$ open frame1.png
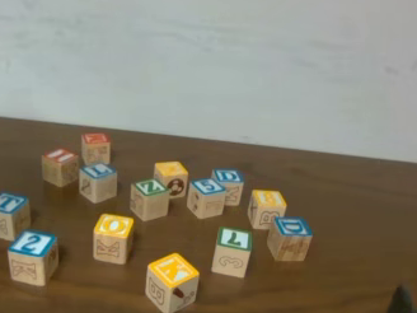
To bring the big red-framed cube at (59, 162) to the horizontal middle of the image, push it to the right.
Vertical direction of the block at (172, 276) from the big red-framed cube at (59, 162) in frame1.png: down
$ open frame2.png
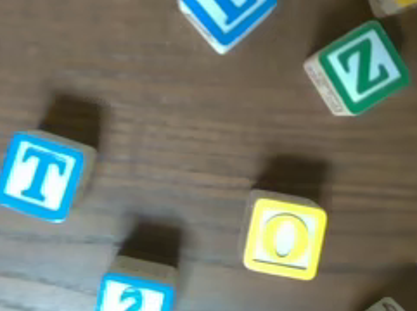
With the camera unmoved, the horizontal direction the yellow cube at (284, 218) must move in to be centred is left.
